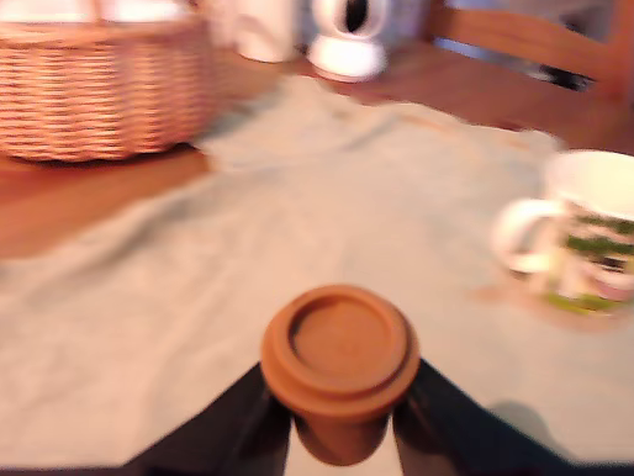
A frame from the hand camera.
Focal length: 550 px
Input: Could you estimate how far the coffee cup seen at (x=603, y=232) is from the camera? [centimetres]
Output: 31.6
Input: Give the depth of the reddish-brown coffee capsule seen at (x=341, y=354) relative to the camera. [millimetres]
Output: 99
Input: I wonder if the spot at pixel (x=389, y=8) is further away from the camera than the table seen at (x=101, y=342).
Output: Yes
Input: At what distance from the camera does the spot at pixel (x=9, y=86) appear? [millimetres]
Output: 410
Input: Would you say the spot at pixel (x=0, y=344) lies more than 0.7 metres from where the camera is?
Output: No
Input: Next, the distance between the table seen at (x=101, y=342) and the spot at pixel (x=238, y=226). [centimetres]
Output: 13.3
